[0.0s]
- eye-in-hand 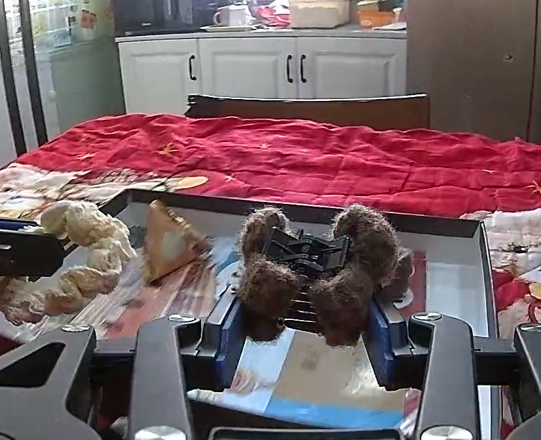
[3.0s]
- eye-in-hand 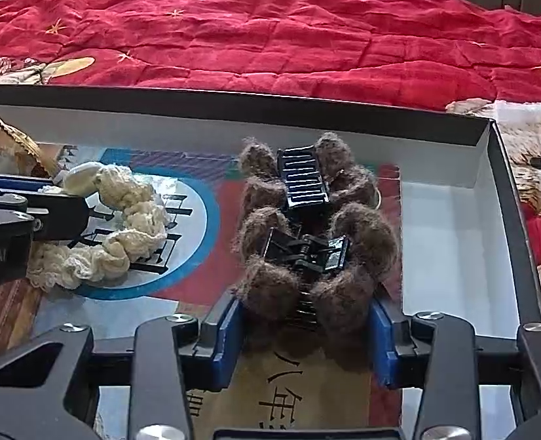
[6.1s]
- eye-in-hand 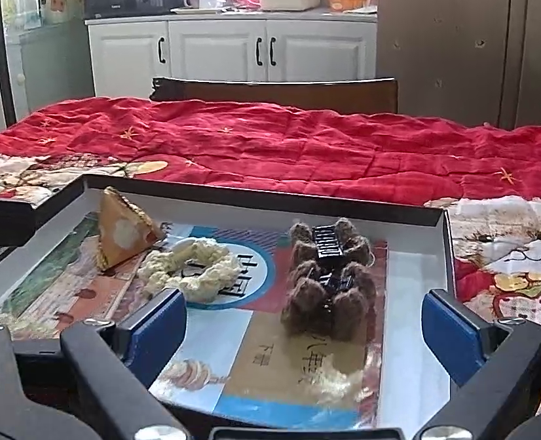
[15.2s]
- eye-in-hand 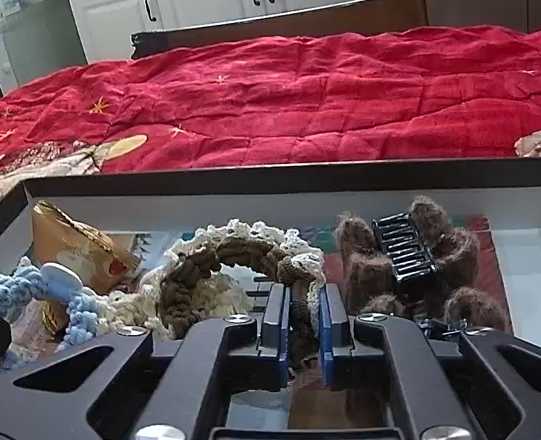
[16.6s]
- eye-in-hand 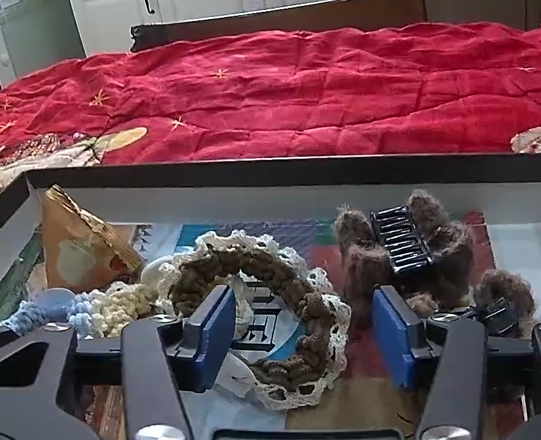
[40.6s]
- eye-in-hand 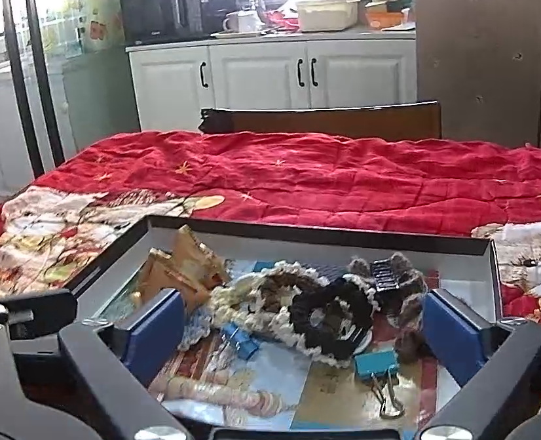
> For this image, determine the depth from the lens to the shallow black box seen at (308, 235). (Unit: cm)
approx. 42.0 centimeters
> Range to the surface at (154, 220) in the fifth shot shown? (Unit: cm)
approx. 27.4 centimeters
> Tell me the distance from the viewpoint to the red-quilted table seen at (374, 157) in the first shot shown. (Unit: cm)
approx. 58.9 centimeters
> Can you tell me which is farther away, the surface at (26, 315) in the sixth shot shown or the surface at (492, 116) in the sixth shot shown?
the surface at (492, 116) in the sixth shot shown
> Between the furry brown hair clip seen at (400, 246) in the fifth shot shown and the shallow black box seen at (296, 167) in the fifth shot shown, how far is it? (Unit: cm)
approx. 8.1 centimeters
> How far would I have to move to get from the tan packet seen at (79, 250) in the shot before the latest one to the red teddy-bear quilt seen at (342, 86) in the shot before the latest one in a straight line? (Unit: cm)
approx. 25.7 centimeters
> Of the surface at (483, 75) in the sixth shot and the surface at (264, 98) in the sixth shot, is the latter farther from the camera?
yes
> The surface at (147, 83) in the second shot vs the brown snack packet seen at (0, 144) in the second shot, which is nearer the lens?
the brown snack packet seen at (0, 144) in the second shot
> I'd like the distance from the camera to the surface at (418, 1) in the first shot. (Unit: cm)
approx. 129.3 centimeters
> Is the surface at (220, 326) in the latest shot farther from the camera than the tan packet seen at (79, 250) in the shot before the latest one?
yes
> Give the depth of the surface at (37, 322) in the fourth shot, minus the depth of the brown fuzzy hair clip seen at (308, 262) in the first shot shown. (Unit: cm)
9.1 centimeters
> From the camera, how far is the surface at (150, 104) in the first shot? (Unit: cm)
approx. 222.7 centimeters
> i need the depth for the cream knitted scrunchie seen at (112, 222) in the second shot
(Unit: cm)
approx. 20.5 centimeters
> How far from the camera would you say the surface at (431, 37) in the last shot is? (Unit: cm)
approx. 133.1 centimeters
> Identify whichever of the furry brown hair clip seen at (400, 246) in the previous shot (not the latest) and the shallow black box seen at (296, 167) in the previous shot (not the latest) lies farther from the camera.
the shallow black box
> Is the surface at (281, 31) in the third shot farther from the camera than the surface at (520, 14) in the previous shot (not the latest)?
yes
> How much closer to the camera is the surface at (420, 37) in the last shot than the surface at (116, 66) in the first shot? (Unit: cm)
98.8 centimeters
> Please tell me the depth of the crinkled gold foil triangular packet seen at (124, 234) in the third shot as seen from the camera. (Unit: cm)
approx. 36.1 centimeters
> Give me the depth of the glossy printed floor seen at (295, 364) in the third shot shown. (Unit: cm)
approx. 27.3 centimeters
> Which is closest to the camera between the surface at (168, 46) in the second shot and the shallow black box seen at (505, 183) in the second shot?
the shallow black box seen at (505, 183) in the second shot
